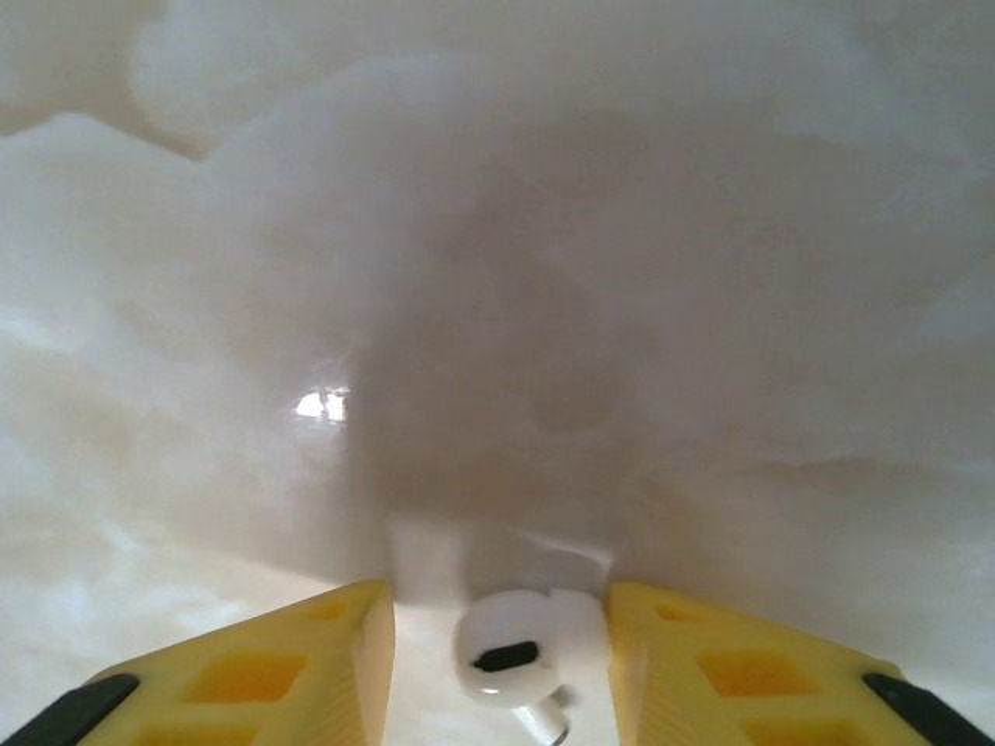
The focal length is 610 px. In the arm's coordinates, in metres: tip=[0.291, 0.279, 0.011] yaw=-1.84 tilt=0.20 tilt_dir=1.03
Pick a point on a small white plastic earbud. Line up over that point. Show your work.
Small white plastic earbud: at (523, 641)
Where the gripper would land: (501, 610)
Gap right in the picture ~ 0.004 m
Gap up in the picture ~ 0.001 m
Picture right, in the arm's axes = (cos(yaw), sin(yaw)) = (cos(-1.84), sin(-1.84)) = (-0.266, -0.964)
Picture up, in the arm's axes = (-sin(yaw), cos(yaw)) = (0.964, -0.266)
Move = gap right * picture right + gap up * picture up = 0.004 * (-0.266, -0.964) + 0.001 * (0.964, -0.266) = (0.000, -0.004) m
Goal = tip + move = (0.291, 0.279) + (0.000, -0.004) = (0.291, 0.275) m
Distance to move = sqrt(0.000**2 + (-0.004)**2) = 0.004 m
Lined up before the move (within 0.02 m)? 0.004 < 0.02, so yes
